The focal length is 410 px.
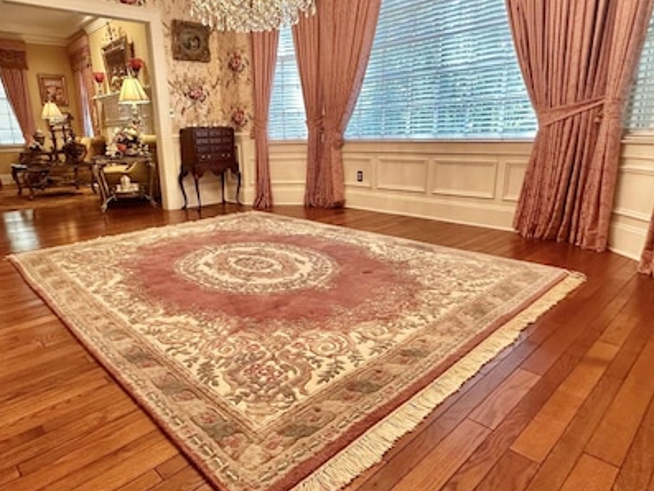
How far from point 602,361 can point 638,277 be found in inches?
45.9

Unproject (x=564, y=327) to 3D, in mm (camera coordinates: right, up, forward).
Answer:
(1038, -359, 1983)

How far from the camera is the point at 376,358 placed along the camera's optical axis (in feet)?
5.43

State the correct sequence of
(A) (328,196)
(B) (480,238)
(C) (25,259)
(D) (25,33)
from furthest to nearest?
(D) (25,33) → (A) (328,196) → (B) (480,238) → (C) (25,259)

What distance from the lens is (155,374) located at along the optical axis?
1.50 meters

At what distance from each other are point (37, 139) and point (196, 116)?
11.7 feet

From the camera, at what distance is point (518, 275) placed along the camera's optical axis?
2.54m

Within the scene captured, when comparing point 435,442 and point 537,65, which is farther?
point 537,65

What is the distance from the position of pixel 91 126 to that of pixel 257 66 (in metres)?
5.27

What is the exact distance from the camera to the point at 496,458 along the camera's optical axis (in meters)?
1.22

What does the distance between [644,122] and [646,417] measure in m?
2.21

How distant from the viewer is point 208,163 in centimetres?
458

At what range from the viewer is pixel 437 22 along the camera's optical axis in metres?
3.72

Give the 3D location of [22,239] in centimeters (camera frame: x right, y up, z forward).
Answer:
(-272, 6, 339)

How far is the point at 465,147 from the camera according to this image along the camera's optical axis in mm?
3763

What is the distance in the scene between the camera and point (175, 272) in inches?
100

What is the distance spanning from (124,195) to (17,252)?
1.95 m

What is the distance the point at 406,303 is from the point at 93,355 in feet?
4.79

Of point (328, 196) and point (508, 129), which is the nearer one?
point (508, 129)

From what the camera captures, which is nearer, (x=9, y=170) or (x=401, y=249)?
(x=401, y=249)

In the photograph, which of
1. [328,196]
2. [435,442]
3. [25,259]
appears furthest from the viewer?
[328,196]

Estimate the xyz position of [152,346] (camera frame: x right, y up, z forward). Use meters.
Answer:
(-0.75, -0.43, 1.68)

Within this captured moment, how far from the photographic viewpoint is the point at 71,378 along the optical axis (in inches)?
58.2
